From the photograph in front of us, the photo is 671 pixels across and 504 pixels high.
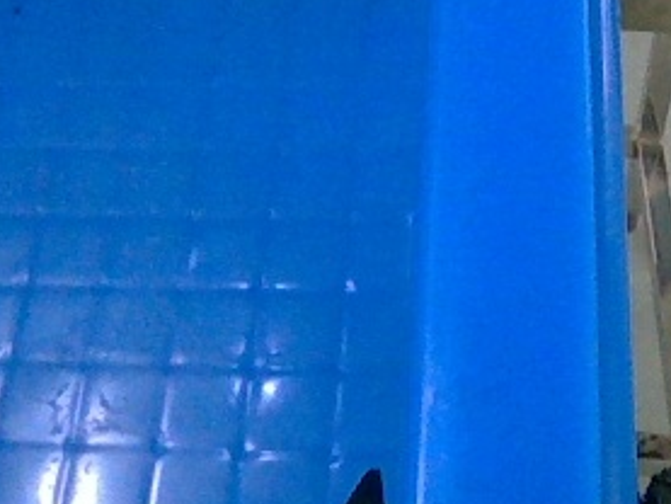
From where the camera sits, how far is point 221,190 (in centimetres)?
26.8

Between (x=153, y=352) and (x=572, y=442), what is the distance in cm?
18.8

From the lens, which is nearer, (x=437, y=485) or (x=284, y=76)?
(x=437, y=485)

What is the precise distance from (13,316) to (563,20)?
0.20m

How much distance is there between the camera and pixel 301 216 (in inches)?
10.27

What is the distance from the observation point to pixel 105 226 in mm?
266

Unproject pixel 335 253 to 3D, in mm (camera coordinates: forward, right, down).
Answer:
(255, 0, 1)

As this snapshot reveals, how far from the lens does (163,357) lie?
0.822ft

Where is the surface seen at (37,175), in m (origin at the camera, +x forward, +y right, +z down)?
(0.275, -0.082, -0.021)

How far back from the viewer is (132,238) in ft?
0.87

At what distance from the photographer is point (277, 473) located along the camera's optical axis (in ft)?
0.77

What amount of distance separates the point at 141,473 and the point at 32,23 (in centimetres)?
14.2

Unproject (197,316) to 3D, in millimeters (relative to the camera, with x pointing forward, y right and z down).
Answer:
(254, -35, 17)

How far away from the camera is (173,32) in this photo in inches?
11.35

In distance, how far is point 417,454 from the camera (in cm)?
7.4

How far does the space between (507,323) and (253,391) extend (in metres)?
0.17

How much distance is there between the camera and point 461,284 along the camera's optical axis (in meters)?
0.08

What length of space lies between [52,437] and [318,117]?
109 millimetres

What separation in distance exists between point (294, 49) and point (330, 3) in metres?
0.02

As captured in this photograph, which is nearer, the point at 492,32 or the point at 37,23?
the point at 492,32
